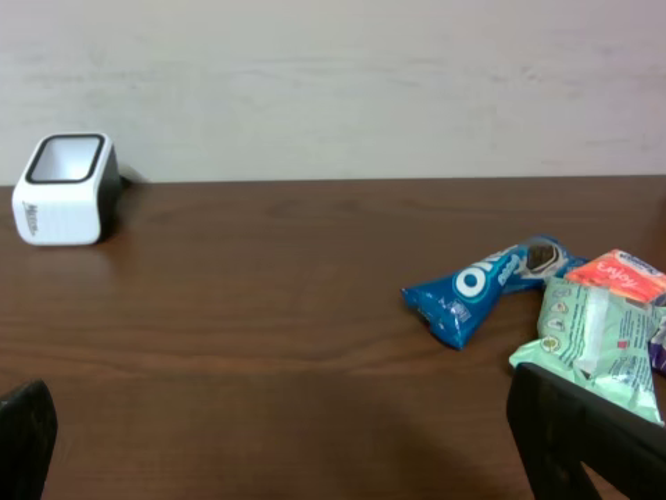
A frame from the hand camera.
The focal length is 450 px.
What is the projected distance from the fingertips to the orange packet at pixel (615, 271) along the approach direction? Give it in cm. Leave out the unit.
25.8
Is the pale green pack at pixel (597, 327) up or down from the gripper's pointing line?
down
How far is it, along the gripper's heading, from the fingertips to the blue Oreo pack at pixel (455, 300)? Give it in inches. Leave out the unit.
8.8
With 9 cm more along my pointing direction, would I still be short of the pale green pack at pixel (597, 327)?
Yes
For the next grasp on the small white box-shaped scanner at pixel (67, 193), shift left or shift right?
left
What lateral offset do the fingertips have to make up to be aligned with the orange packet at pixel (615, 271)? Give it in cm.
28.3 to the right
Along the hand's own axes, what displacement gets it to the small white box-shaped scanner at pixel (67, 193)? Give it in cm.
20.8 to the left, 6.7 down, 36.1 forward
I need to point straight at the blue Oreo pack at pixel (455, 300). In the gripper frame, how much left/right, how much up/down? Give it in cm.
13.9 to the right, 10.7 down
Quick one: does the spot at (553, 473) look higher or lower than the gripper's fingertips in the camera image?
Lower
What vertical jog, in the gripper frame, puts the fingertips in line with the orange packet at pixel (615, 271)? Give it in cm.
10.0 down
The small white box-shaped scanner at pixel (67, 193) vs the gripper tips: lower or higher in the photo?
Higher
